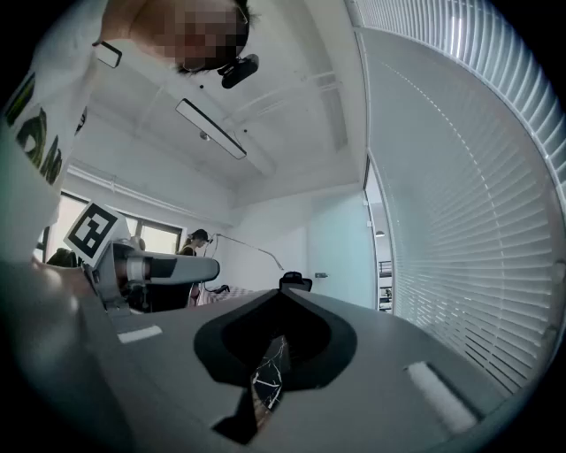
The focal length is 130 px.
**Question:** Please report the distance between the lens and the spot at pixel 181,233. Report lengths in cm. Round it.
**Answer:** About 278 centimetres

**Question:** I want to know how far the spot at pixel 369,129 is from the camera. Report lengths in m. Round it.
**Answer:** About 1.01 metres

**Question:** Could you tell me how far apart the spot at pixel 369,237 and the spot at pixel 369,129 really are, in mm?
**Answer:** About 1580 millimetres

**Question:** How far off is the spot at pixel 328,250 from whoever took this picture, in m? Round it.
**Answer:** About 2.20 metres

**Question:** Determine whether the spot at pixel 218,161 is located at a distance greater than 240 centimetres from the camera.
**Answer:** Yep

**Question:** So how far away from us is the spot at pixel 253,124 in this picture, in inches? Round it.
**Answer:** About 89 inches

